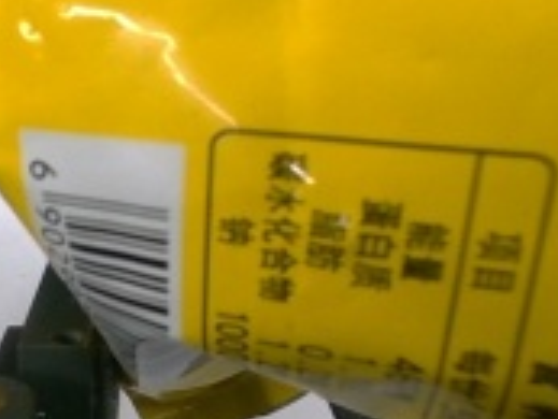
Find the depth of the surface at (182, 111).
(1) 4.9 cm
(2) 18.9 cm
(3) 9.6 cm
1
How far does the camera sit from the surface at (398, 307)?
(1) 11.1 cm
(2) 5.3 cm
2
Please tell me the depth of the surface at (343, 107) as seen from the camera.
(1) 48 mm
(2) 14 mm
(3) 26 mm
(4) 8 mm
1
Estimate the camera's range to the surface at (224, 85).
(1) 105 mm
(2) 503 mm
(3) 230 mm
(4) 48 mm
4
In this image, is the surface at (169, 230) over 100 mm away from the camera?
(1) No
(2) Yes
1
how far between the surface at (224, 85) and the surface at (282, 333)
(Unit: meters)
0.019 m
